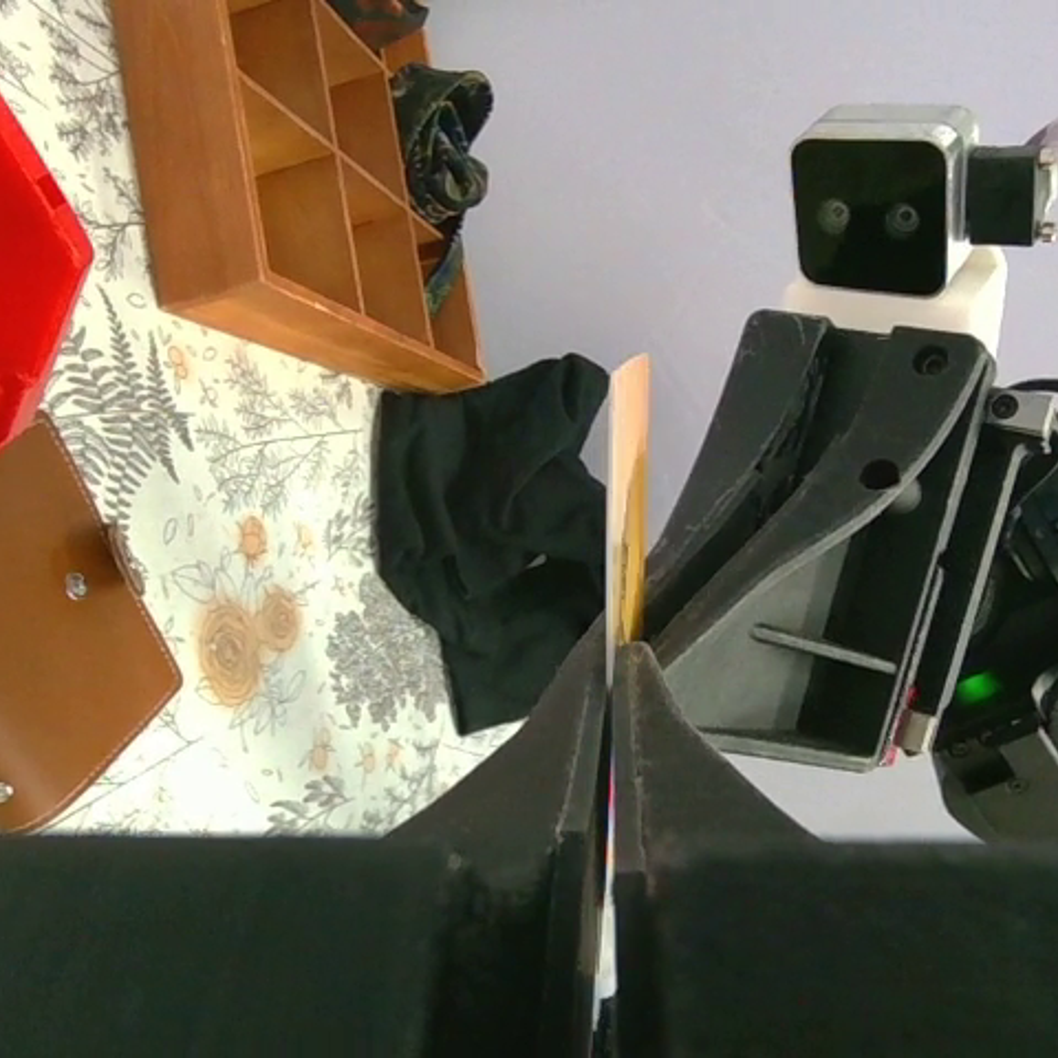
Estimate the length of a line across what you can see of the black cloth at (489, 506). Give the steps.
Physical size ~ 23.4 cm
Edges: (489, 382), (489, 726)
Size in pixels = 726 - 382 = 344 px
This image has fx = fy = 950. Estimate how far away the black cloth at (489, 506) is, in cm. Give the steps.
Distance = focal length * physical size / size in pixels = 950 * 23.4 / 344 = 64.6 cm
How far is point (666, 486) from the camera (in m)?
0.78
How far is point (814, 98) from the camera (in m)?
0.73
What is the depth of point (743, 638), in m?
0.19
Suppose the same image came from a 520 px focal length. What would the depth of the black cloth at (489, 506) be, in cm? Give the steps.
Distance = focal length * physical size / size in pixels = 520 * 23.4 / 344 = 35.4 cm
